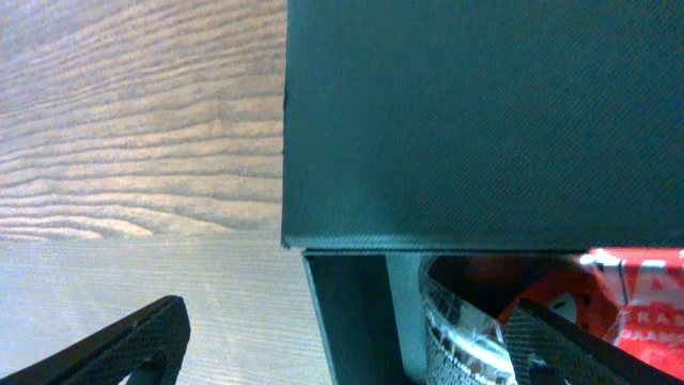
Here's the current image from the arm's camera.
How far is point <306, 32> from where the picture was taken?
Answer:
10.9 cm
Estimate the distance that separates point <260, 358> and point <48, 244>.
Answer:
22.5 cm
From where this photo was taken, how far away is point <48, 244>?
Answer:
31.1 cm
So how far away from us is point <655, 165> in this picture?
Answer:
7.0 cm
Along the viewing direction, how far away is point <260, 358>?
Answer:
25.7 cm
